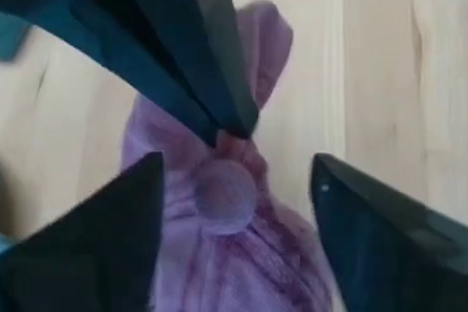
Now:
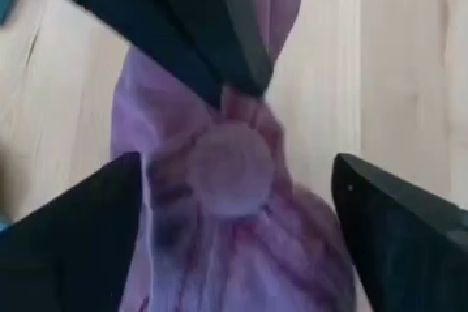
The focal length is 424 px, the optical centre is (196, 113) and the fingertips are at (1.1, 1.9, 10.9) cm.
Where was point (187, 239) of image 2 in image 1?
[189, 253]
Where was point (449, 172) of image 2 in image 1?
[427, 195]
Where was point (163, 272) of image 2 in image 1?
[169, 279]
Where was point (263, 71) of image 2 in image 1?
[251, 118]
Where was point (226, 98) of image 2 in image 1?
[220, 140]
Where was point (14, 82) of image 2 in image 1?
[24, 114]
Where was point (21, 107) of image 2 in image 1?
[31, 138]
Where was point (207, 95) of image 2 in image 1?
[206, 138]
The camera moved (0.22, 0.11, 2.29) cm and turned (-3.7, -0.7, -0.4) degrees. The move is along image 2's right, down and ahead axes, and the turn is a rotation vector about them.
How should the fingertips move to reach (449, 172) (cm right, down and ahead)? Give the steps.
In image 1: (427, 195)
Lens distortion: small
With the camera's turn undone = (427, 195) rotated by (3.7, 0.7, 0.4) degrees = (431, 169)
Parallax in x = 431 - 449 = -18 px
Pixels from centre = 431 - 196 = 235 px
Depth = (focal length * move right - pixels from centre * move ahead) / parallax = (424 * 0.22 - 235 * 2.29) / (-18) = (93.28 - 538.15) / (-18) = -444.87 / (-18) = 24.7 cm
Right of the camera ~ 14.9 cm
Down from the camera ~ 3.5 cm
From the fingertips = (right, down, depth) - fingertips = (14.9, 3.5, 24.7) - (1.1, 1.9, 10.9) = (13.8, 1.6, 13.8) cm
Would closing now pinch that exact spot? no
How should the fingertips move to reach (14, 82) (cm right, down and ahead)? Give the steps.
In image 1: (24, 114)
Lens distortion: small, but the shift is too small to rely on once the turn is undone
Depth by eye ~ 32.3 cm
Right of the camera = (x - centre x) * depth / focal length = (14 - 196) * 32.3 / 424 = -13.9 cm
Down from the camera = (y - centre y) * depth / focal length = (82 - 113) * 32.3 / 424 = -2.4 cm
From the fingertips = (right, down, depth) - fingertips = (-13.9, -2.4, 32.3) - (1.1, 1.9, 10.9) = (-15.0, -4.3, 21.4) cm
Would closing now pinch that exact spot? no
